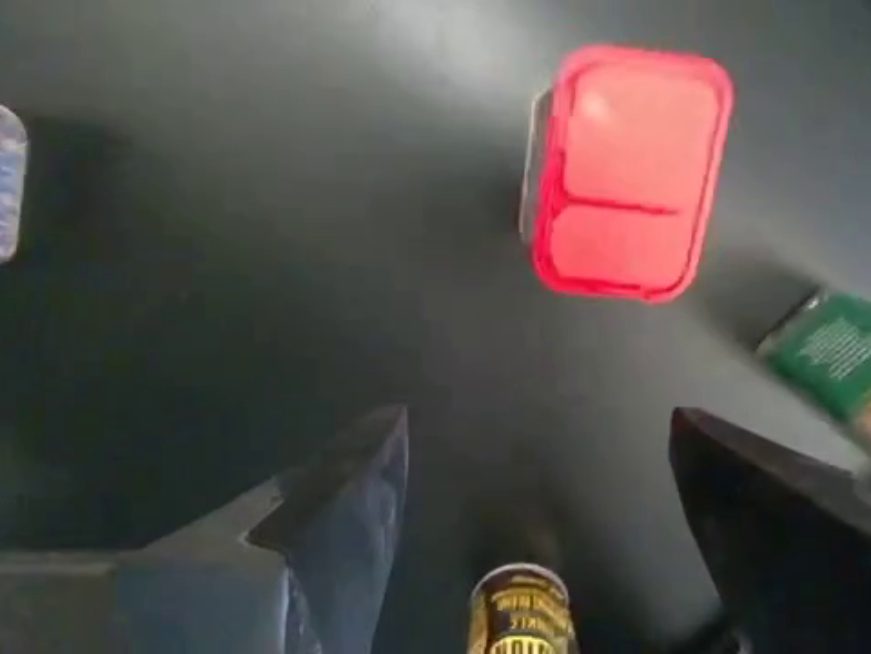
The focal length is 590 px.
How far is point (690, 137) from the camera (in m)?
0.140
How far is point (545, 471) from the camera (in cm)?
28.5
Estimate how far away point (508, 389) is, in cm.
27.3
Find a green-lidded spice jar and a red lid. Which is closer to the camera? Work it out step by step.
Green-lidded spice jar: pixel (870, 362), depth ~ 20.0 cm
Red lid: pixel (636, 129), depth ~ 14.0 cm
Compare the depths: 14.0 < 20.0
Closer to the camera: red lid
